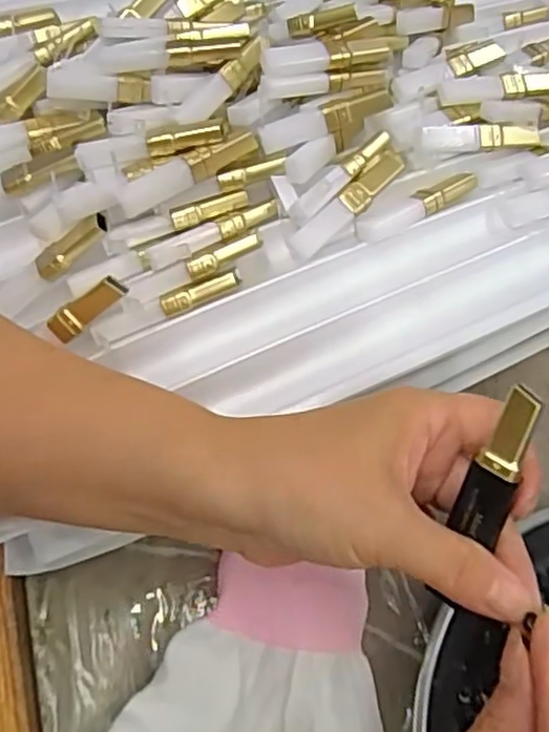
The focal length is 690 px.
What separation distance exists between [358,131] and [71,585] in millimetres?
277

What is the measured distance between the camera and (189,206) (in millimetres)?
344

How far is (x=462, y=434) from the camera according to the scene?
278 mm

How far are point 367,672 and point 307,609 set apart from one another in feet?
0.120

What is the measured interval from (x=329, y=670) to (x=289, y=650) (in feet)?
0.065

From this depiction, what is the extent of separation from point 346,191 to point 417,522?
0.171 metres

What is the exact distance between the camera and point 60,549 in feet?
1.157

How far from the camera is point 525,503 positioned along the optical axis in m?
0.263

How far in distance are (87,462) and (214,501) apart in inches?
2.02

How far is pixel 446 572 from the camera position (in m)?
0.252

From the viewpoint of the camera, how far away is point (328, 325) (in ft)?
1.103

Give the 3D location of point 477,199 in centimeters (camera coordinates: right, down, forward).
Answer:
(11.0, -9.3, 35.7)

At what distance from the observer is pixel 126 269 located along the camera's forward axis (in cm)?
34.4

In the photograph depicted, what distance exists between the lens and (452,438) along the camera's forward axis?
0.277m

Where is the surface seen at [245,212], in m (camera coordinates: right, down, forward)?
(-0.015, -0.082, 0.349)

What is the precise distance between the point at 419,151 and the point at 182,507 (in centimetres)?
22.3

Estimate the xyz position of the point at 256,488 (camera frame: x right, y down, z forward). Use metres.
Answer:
(-0.005, 0.038, 0.254)

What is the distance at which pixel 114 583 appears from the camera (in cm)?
37.2
